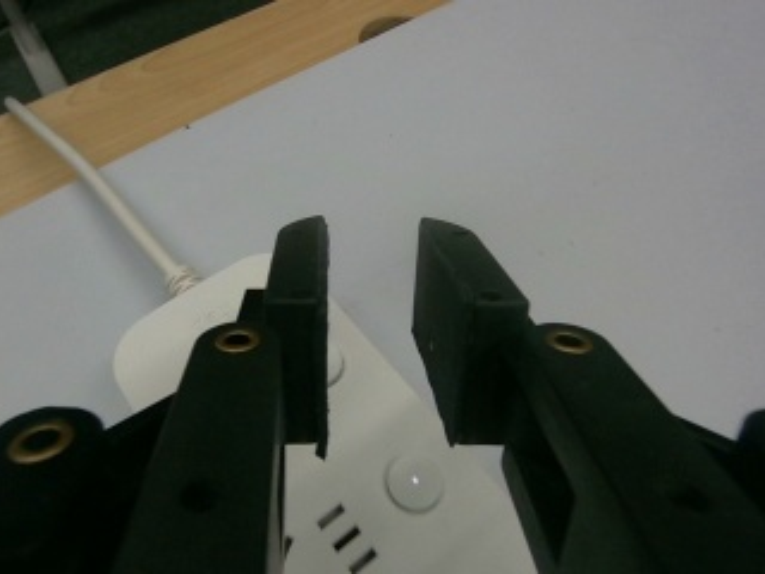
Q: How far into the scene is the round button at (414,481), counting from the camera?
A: About 13.5 cm
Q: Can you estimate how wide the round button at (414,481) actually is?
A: About 1.5 cm
